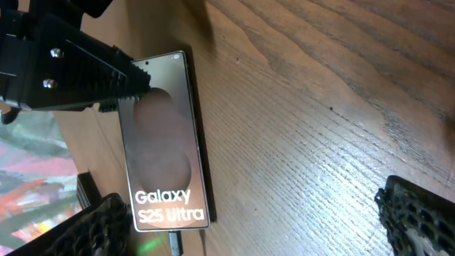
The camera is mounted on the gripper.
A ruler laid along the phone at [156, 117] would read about 163 millimetres.
